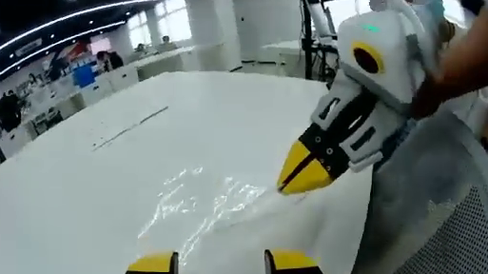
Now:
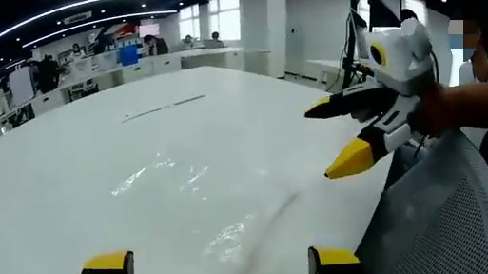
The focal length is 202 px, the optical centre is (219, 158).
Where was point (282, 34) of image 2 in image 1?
[232, 25]
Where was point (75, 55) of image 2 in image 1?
[33, 86]
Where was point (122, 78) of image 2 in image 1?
[82, 101]
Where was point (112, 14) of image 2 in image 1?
[62, 37]
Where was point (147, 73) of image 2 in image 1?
[107, 91]
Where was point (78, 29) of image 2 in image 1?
[31, 58]
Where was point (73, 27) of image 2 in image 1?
[26, 57]
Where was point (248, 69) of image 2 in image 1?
[205, 67]
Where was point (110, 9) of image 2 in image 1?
[59, 32]
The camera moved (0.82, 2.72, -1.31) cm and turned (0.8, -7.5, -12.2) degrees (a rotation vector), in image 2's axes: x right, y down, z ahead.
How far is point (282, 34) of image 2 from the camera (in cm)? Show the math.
Same point in image 1: (232, 25)
Lens distortion: too large to triangulate
Depth ≈ 391.7 cm
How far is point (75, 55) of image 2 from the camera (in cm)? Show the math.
Same point in image 1: (33, 86)
Lens distortion: too large to triangulate
Depth ≈ 407.9 cm
